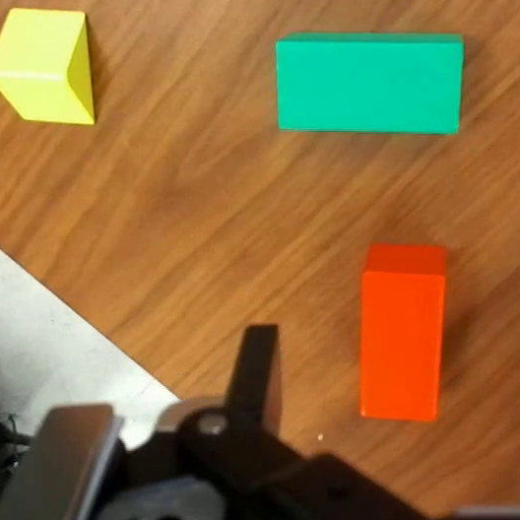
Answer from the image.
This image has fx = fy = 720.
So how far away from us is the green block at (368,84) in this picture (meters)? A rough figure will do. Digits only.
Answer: 0.24
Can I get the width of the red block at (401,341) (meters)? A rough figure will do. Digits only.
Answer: 0.03
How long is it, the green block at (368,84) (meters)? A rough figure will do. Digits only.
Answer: 0.06
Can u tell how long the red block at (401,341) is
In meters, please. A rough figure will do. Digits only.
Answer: 0.07
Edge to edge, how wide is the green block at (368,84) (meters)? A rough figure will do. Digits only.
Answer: 0.03
